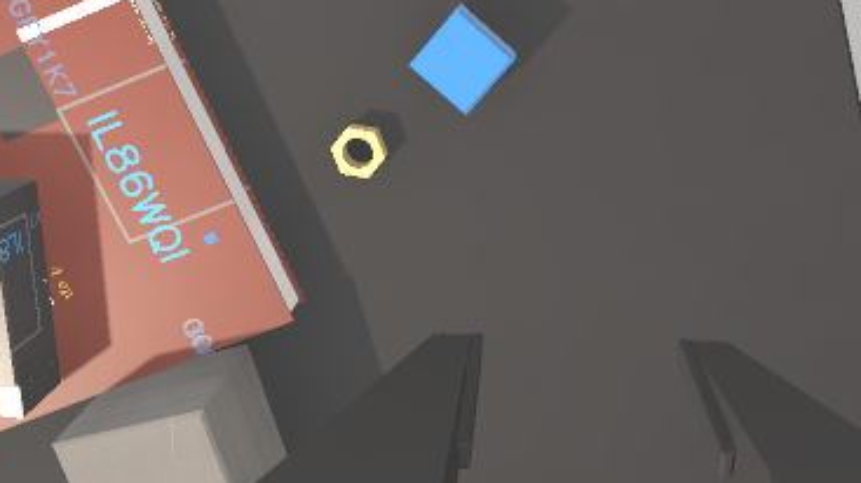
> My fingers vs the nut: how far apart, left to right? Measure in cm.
7.1 left
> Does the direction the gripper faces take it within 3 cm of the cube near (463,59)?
No.
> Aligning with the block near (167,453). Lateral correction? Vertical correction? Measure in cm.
12.3 left and 8.9 down
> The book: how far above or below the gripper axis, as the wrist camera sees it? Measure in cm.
1.8 up
